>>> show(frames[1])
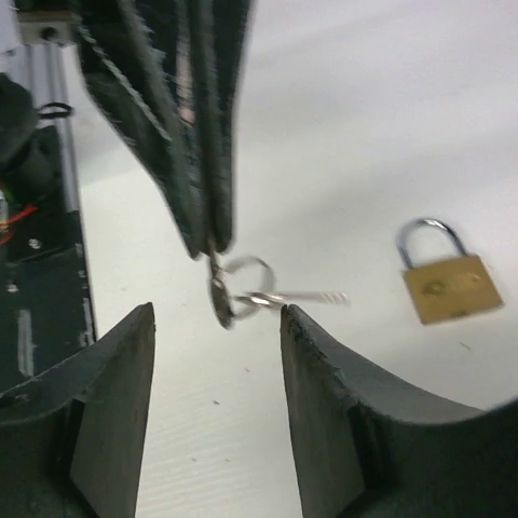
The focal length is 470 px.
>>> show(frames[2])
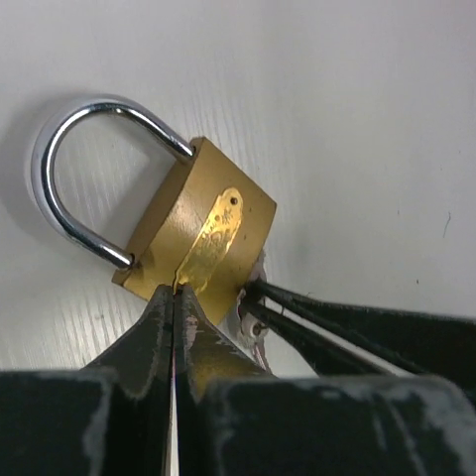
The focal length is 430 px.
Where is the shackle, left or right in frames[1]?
right
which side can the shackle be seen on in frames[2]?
left
